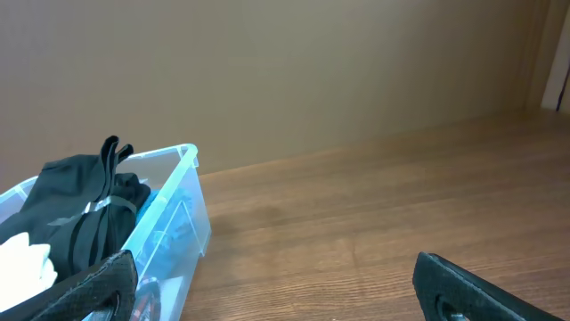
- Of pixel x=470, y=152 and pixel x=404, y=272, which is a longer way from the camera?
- pixel x=470, y=152
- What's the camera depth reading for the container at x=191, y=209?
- 37.9 cm
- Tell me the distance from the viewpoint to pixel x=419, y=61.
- 56.4 cm
